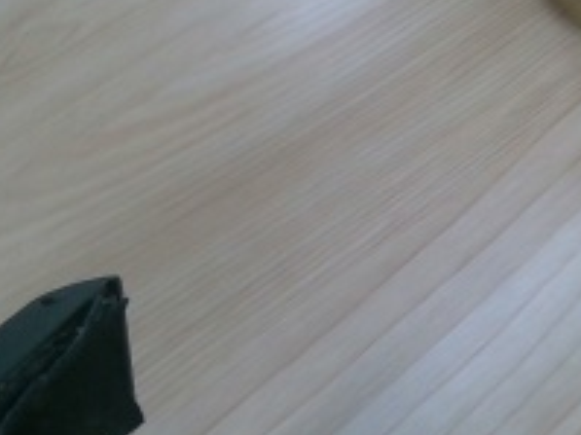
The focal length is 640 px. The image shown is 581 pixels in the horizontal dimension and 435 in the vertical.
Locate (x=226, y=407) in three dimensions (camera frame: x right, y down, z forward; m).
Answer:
(-0.016, 0.048, 0.157)

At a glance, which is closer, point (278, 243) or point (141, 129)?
point (278, 243)

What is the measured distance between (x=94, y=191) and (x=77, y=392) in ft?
0.42

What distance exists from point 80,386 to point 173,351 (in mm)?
88

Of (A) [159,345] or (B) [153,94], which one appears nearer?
(A) [159,345]

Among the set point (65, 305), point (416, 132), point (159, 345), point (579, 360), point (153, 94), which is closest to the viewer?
point (65, 305)

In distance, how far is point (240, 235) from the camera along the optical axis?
0.602ft

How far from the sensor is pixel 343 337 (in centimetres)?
16.3

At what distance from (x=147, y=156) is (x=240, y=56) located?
4.8cm

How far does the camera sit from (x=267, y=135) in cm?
20.2

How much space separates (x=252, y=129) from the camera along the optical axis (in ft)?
0.67

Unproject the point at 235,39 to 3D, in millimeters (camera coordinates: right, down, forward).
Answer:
(-19, -61, 226)

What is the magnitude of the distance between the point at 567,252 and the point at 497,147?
0.04 meters

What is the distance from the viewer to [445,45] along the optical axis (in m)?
0.21

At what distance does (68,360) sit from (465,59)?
16.8cm

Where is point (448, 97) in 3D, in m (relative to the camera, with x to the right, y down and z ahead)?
(0.050, -0.037, 0.199)

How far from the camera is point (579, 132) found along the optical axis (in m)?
0.18

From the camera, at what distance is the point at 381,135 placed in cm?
19.5

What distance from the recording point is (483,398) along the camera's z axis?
14.8 cm

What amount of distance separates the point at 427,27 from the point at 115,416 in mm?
171

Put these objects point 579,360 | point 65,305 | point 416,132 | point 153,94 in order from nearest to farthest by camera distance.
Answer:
point 65,305
point 579,360
point 416,132
point 153,94

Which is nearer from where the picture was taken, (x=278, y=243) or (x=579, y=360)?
(x=579, y=360)

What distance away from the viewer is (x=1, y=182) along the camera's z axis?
0.21 meters
